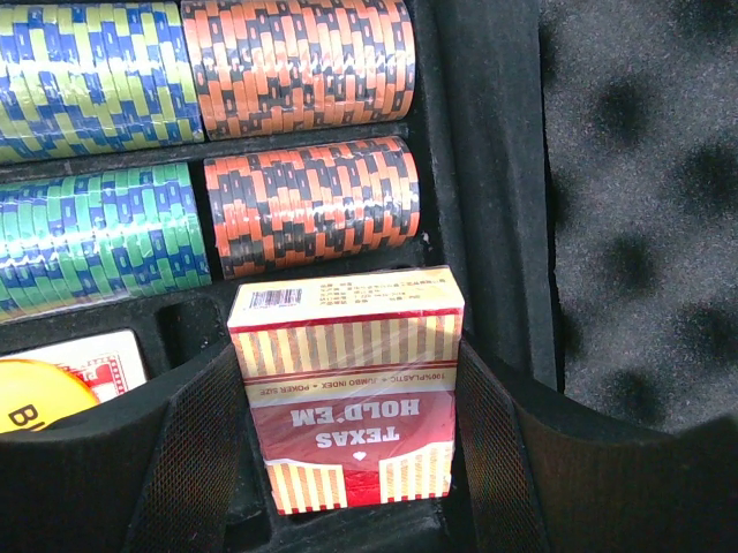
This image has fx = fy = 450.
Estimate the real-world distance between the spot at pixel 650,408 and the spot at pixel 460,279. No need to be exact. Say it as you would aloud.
eighty-three millimetres

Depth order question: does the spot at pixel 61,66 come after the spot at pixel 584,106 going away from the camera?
no

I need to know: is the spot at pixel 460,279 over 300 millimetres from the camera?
no

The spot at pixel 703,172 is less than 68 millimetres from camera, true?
no

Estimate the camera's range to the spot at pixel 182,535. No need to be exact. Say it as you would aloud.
ninety-one millimetres

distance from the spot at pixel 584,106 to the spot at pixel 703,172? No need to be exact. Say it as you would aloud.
forty-one millimetres

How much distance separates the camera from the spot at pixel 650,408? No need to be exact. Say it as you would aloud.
one hundred sixty-two millimetres

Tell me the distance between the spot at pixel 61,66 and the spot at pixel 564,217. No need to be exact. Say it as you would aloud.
one hundred fifty-seven millimetres

